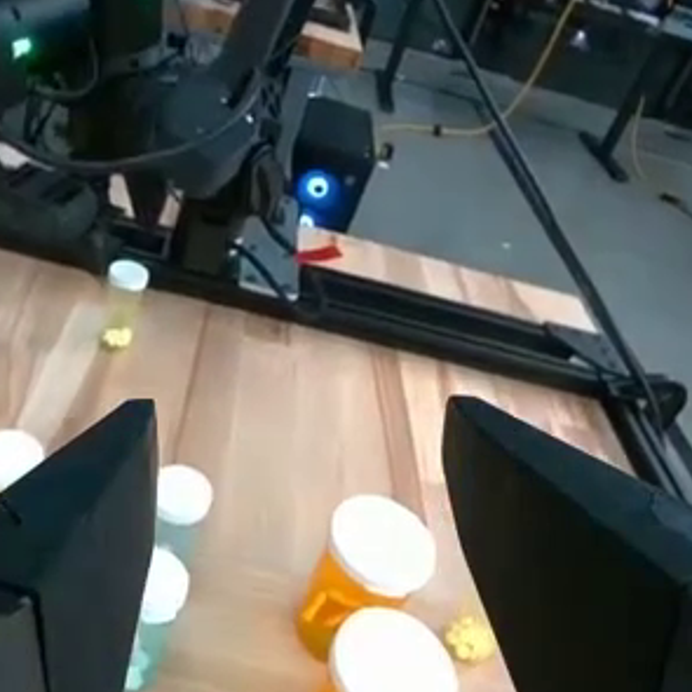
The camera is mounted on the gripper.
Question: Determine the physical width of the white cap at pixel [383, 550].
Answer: roughly 1.8 in

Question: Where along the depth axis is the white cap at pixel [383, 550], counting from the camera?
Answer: roughly 12.1 in

